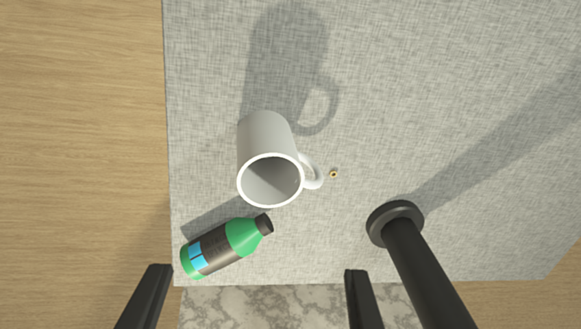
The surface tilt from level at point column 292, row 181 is 90 deg.
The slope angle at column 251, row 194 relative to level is 90 deg.
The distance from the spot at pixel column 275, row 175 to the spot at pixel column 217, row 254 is 14.3 cm.
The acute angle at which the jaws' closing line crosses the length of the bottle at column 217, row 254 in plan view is 30 deg.
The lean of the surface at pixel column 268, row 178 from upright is 0 deg.
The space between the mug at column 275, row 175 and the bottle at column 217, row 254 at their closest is 7.5 cm.
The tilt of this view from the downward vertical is 35 deg.
